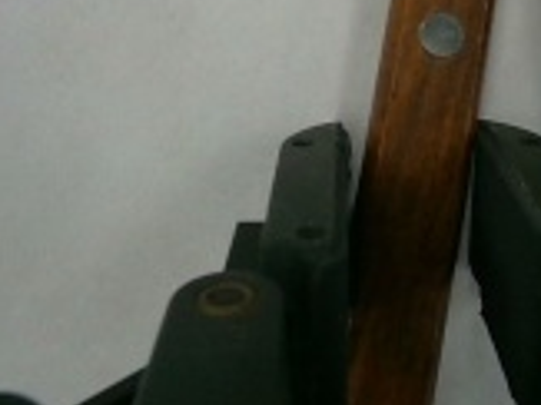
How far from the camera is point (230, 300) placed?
0.221 feet

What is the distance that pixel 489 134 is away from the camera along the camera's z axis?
8.8 cm

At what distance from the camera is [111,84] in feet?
0.37

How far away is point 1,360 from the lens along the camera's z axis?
119mm

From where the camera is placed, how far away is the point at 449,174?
8.8 cm

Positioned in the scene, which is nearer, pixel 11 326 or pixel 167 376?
pixel 167 376

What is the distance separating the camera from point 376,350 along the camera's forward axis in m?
0.09

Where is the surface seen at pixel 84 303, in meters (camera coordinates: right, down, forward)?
(-0.028, 0.015, 0.117)

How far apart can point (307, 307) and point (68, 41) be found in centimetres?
6.4

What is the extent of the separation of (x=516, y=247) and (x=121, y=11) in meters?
0.07

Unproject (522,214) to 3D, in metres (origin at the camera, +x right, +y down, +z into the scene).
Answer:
(0.027, 0.001, 0.074)

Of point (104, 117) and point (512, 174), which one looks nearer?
point (512, 174)

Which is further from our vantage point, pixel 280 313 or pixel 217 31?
pixel 217 31

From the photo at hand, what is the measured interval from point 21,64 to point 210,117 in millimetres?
30

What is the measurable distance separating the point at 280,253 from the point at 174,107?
4.7 cm

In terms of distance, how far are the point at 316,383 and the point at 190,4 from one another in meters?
0.06

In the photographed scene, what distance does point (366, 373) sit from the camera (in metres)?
0.09

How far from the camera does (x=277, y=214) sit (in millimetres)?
76

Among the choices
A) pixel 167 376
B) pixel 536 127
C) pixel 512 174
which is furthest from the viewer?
pixel 536 127

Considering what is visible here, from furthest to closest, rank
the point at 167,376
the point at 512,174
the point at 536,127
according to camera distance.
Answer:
1. the point at 536,127
2. the point at 512,174
3. the point at 167,376

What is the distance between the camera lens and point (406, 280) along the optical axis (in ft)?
0.30

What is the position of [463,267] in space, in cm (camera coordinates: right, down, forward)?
(2.6, 0.9, 9.7)

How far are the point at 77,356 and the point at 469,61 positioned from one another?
75mm
